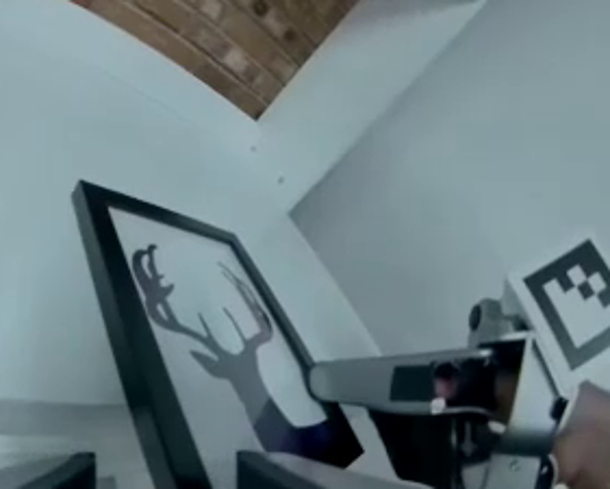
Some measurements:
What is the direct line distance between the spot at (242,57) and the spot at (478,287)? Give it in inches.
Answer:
approximately 27.2 in
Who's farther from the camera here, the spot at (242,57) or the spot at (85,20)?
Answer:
the spot at (242,57)
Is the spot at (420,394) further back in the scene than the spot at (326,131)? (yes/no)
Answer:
no
